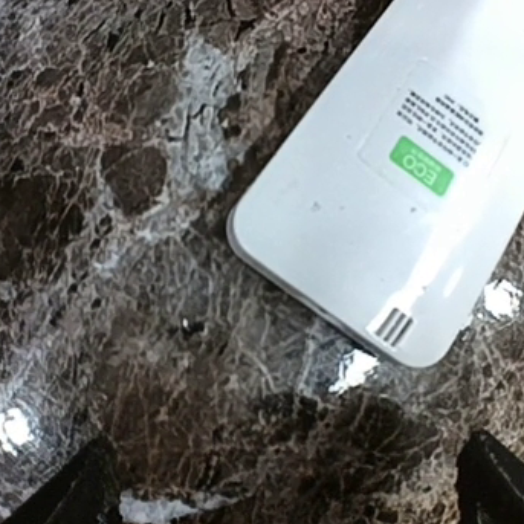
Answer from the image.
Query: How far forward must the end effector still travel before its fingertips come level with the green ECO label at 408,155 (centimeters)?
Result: 4.1 cm forward.
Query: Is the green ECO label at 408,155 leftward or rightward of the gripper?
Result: The answer is right.
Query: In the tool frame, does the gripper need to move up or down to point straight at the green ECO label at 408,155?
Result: Go up.
